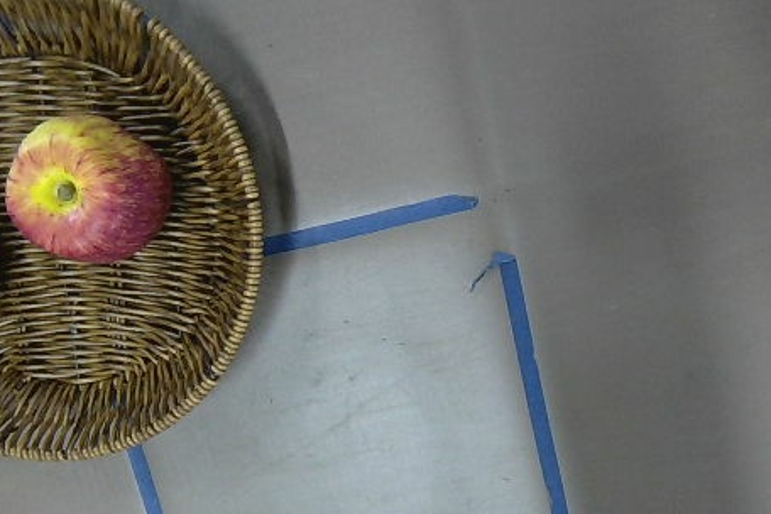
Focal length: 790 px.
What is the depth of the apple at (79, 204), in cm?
37.3
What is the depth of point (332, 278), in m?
0.433
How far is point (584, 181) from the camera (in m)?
0.416
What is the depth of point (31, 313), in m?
0.436
